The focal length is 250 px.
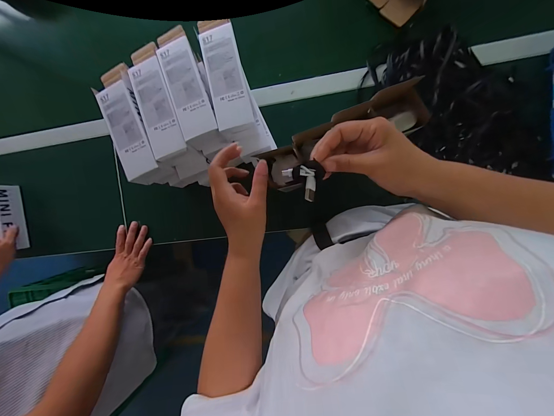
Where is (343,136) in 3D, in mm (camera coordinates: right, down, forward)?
(72, -77, 272)

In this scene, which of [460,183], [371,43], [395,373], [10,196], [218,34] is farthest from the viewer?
[10,196]

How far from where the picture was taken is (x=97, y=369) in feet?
1.50

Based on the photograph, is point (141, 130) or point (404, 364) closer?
point (404, 364)

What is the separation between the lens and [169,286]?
778 millimetres

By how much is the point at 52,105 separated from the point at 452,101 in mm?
1368

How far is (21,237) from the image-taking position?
68.2 centimetres

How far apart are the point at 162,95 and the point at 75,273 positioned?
1456 millimetres

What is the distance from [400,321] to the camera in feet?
0.54

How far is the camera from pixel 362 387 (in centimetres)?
15.4

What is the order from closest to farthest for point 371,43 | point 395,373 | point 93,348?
point 395,373 → point 93,348 → point 371,43

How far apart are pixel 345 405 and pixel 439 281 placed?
0.319ft

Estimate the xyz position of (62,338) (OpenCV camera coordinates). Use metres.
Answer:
(-0.429, 0.261, 0.503)

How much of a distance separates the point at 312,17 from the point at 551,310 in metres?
0.60

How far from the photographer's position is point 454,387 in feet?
0.46

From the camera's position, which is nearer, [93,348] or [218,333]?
[218,333]

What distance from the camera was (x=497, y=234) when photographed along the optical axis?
175mm

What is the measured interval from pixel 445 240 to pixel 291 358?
146 mm

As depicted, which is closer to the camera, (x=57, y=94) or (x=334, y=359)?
(x=334, y=359)

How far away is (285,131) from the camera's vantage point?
1.910 ft

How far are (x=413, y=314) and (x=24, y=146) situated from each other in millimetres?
1333

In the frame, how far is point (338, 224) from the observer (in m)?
0.41

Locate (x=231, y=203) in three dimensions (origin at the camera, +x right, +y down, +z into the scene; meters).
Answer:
(-0.059, -0.006, 0.328)
